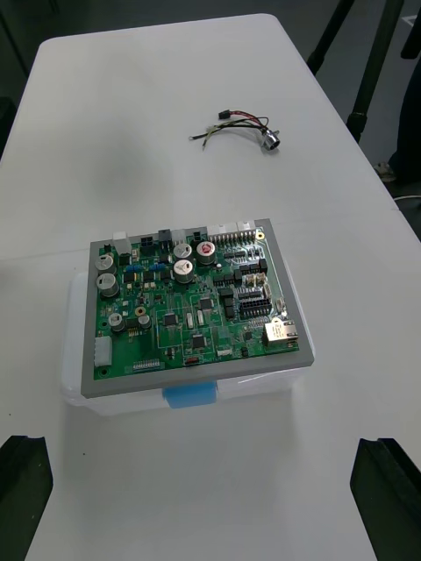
Measured from the camera, the closer of the spot at pixel (312, 262) and the spot at pixel (171, 420) is the spot at pixel (171, 420).
The spot at pixel (301, 318) is at a depth of 29.7 centimetres.
The distance from the camera to the spot at pixel (200, 238) is 34.3 centimetres.
